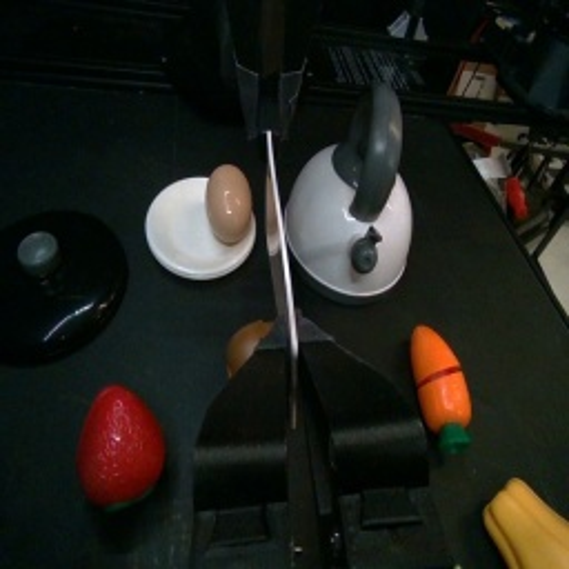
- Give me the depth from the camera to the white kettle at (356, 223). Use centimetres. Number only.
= 30.4
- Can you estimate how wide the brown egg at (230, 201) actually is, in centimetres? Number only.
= 4.3
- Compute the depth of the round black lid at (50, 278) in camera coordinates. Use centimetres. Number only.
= 28.2
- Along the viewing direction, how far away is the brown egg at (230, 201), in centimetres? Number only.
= 32.7
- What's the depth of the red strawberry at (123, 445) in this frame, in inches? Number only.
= 8.0
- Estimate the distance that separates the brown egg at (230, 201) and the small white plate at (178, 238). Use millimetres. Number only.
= 60
